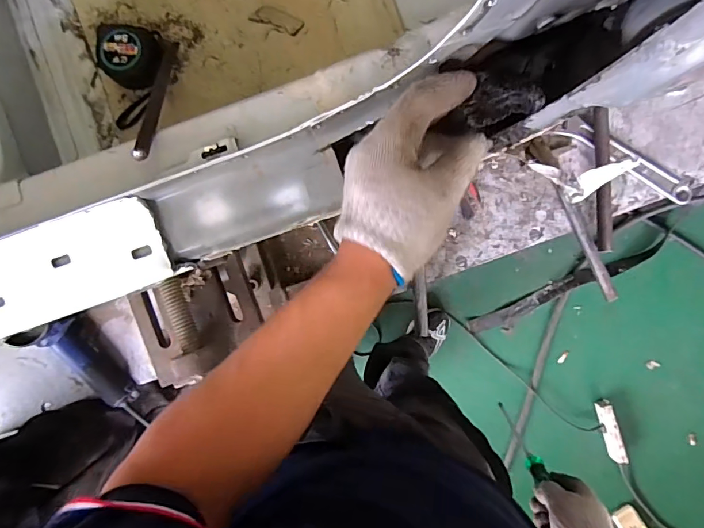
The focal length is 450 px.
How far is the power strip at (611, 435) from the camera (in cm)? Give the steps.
Edges: (601, 399), (620, 464)
Actual size: about 20.0 cm
Size in the image = sqrt((620 - 601)^2 + (464 - 399)^2) = 68 px
Distance = focal length * actual size / size in the image = 450 * 20.0 / 68 = 132.4 cm
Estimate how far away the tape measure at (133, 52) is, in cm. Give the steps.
Edges: (95, 56), (162, 56)
Actual size: about 7.7 cm
Size in the image = 162 - 95 = 67 px
Distance = focal length * actual size / size in the image = 450 * 7.7 / 67 = 51.7 cm
